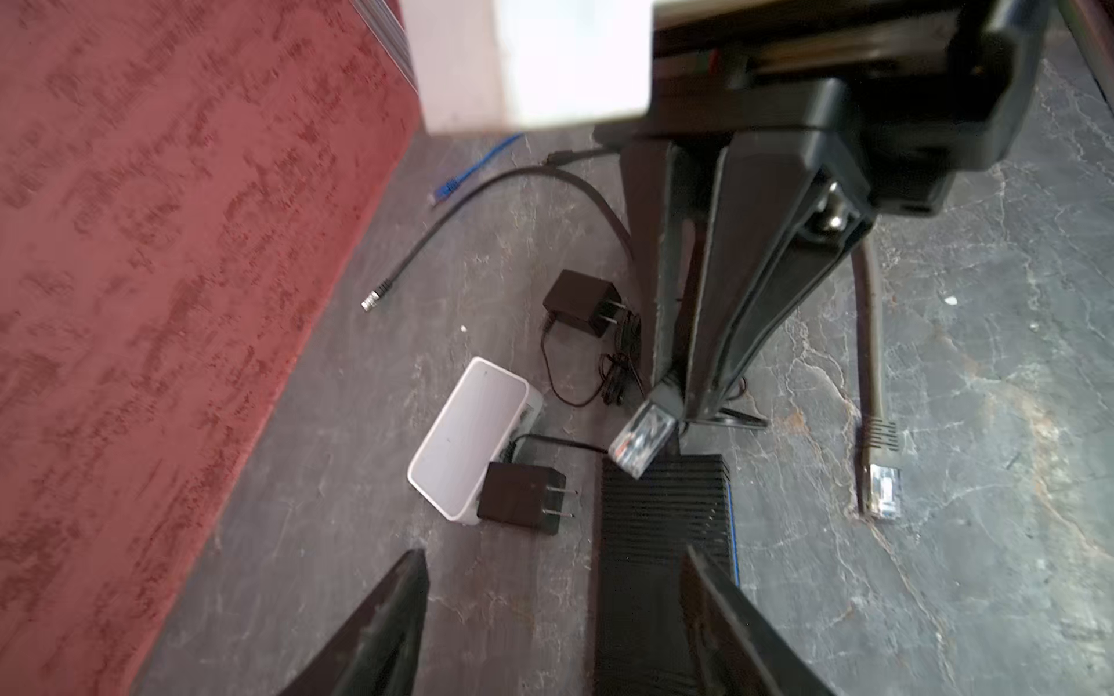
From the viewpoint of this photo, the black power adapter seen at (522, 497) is 24.5cm away.
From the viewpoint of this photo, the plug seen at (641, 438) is 12.5cm away.
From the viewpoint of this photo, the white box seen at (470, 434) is 29.3cm away.
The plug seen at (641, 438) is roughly 1.3cm across.
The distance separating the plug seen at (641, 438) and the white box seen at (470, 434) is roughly 19.3cm.
